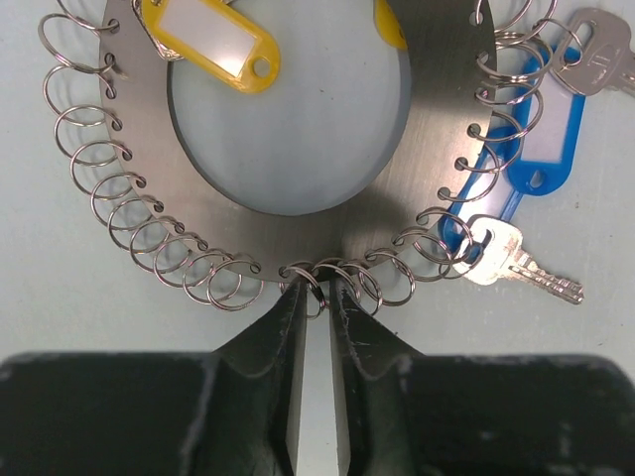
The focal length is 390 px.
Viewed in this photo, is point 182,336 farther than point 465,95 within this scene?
Yes

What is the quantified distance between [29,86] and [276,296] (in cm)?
12.9

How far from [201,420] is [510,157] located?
0.14 metres

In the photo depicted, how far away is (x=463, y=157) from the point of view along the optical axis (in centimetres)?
13.7

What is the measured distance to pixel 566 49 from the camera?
13.1 cm

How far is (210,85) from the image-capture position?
146mm

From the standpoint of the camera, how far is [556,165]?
13.7cm

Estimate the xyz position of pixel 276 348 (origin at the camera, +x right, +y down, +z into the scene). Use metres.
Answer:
(-0.009, 0.023, 0.082)

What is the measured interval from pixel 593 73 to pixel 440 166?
0.196 feet

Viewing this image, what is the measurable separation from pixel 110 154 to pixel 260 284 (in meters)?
0.08

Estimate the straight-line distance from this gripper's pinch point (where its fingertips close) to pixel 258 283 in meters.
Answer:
0.03

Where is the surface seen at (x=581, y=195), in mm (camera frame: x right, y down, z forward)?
(96, -17, 141)

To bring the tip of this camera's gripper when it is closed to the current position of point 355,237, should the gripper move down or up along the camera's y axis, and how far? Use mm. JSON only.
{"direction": "up", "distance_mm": 19}

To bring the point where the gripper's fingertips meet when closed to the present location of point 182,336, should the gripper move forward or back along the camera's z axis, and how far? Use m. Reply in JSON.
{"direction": "forward", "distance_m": 0.021}

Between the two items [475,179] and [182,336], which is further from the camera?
[182,336]

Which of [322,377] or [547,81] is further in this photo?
[322,377]

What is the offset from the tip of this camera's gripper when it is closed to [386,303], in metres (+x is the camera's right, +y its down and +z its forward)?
(0.028, 0.007, 0.002)

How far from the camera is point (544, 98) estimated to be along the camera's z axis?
0.442 feet

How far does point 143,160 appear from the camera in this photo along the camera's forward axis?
15.3 cm

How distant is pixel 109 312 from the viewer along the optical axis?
0.17 meters

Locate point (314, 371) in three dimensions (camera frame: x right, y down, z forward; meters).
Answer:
(-0.003, 0.056, 0.167)

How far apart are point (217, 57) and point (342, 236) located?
0.256 ft

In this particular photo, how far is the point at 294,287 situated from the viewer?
0.13 m

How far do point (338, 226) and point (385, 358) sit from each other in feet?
0.25

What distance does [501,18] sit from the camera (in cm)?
13.1
